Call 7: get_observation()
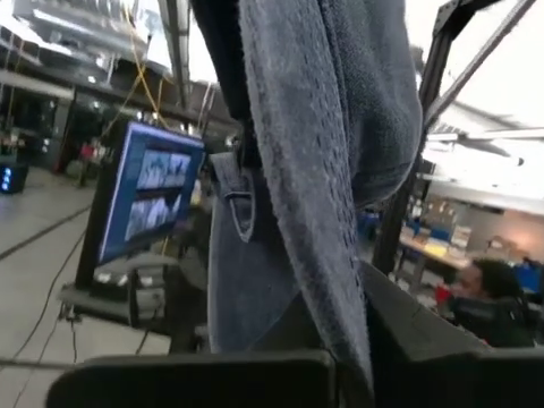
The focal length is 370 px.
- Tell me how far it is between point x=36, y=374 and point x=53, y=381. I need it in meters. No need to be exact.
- about 0.1 meters
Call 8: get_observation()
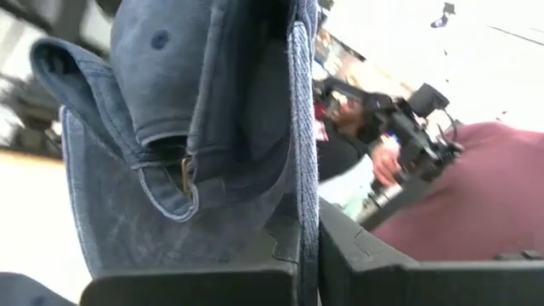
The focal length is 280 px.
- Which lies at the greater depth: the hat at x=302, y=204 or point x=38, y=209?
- point x=38, y=209
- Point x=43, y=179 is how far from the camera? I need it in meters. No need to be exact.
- about 0.5 meters
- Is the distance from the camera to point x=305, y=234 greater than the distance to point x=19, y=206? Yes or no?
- no
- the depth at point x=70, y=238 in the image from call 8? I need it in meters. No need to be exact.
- about 0.5 meters
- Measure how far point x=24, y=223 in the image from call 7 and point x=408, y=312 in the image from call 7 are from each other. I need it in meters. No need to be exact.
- about 5.6 meters
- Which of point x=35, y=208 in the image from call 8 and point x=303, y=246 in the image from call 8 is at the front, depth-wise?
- point x=303, y=246 in the image from call 8
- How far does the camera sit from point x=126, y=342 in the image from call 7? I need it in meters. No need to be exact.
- about 2.7 meters
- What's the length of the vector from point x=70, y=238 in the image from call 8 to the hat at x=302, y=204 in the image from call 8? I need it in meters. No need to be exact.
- about 0.6 meters
